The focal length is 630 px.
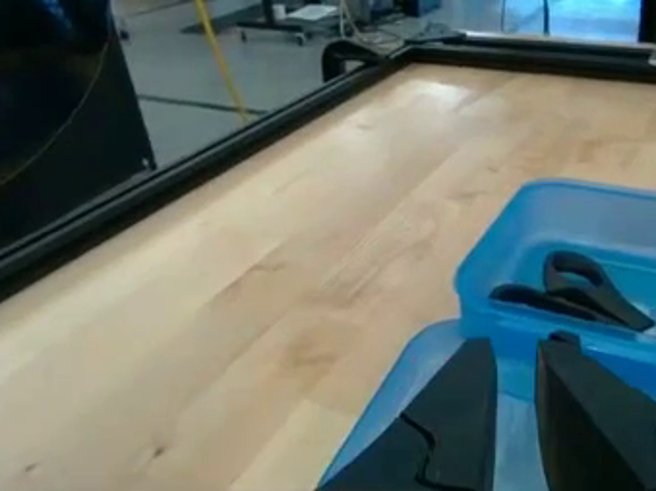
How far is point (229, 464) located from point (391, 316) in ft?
0.383

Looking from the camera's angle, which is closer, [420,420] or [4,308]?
[420,420]

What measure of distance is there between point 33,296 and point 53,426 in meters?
0.125

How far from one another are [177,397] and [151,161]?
2709mm

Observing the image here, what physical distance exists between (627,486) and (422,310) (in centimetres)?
28.5

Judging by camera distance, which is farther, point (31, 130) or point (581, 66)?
point (581, 66)

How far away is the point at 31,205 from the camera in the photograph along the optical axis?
222.5 centimetres

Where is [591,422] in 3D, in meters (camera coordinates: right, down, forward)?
(0.031, 0.021, 0.070)

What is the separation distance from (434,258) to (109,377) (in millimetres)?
190

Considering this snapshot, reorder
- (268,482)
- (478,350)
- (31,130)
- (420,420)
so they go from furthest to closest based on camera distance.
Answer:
(268,482)
(31,130)
(478,350)
(420,420)

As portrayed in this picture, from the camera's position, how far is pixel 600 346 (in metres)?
0.249

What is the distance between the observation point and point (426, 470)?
62mm

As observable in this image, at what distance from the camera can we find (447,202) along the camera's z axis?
44.9 cm

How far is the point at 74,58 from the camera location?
20.7cm

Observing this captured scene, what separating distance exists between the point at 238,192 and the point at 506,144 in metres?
0.227

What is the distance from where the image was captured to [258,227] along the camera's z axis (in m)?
0.453

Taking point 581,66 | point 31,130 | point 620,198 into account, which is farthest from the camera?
point 581,66

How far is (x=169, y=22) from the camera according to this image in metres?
5.282

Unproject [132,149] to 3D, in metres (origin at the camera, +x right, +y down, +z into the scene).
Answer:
(-0.771, -0.388, 2.735)

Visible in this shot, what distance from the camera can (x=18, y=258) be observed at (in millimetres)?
423

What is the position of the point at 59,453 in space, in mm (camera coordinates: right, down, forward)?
(-114, 90, 296)

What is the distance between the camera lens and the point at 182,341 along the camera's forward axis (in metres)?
0.352

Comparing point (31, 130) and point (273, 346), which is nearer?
point (31, 130)
